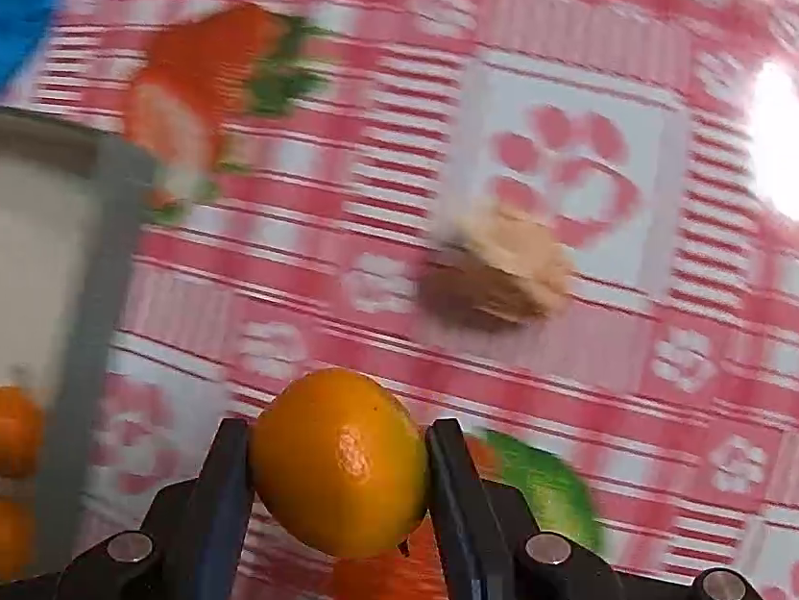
What gripper opening do I need for the small orange fruit at pixel (341,462), in cm? Leave out the unit. Answer: 3.6
Distance of the pale lumpy fruit at pixel (512,260) relative to the table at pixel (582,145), in cm? Leave out the unit. Answer: 5.3
Of the pale lumpy fruit at pixel (512,260) and the small orange fruit at pixel (341,462), which sits deeper in the scene? Answer: pale lumpy fruit
